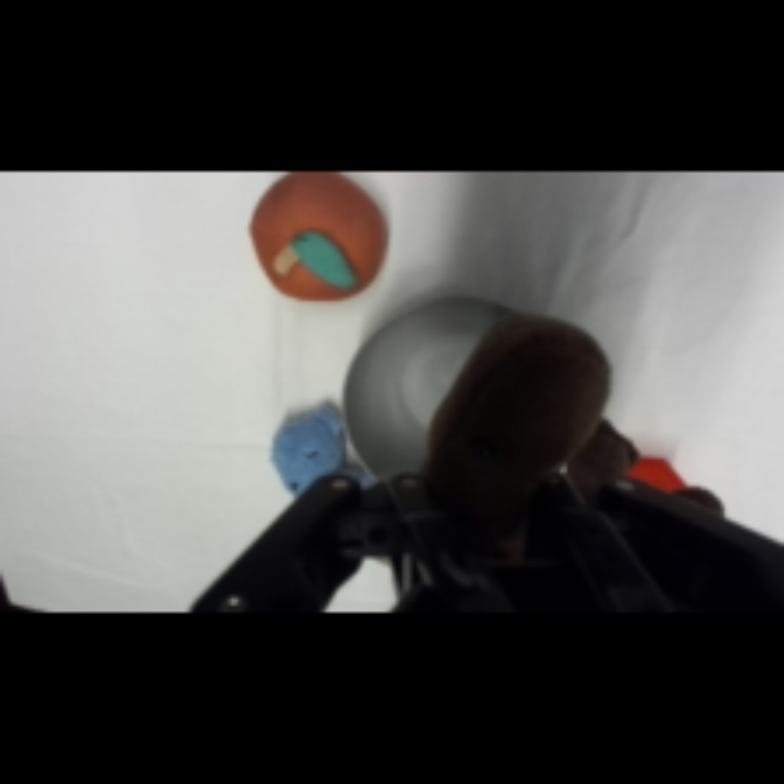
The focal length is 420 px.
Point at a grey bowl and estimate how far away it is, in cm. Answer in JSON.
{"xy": [400, 376], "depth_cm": 36.6}
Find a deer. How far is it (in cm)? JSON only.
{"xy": [519, 418], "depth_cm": 10.6}
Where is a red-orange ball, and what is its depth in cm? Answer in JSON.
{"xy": [316, 236], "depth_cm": 27.8}
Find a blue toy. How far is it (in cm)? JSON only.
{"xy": [309, 446], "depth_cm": 36.9}
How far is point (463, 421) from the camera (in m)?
0.110
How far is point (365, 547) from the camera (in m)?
0.110
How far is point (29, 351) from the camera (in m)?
0.432
